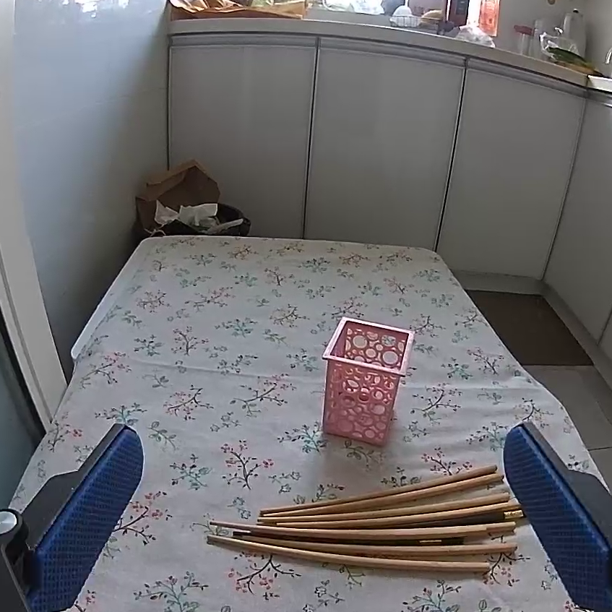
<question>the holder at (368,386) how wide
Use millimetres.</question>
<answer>68 millimetres</answer>
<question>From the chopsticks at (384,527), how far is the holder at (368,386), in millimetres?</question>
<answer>126 millimetres</answer>
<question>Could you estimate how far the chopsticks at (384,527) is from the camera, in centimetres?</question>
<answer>34.2 centimetres</answer>
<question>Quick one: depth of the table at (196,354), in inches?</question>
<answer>20.5 inches</answer>
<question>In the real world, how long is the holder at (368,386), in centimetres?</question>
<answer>11.8 centimetres</answer>
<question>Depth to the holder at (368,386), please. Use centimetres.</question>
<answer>39.2 centimetres</answer>
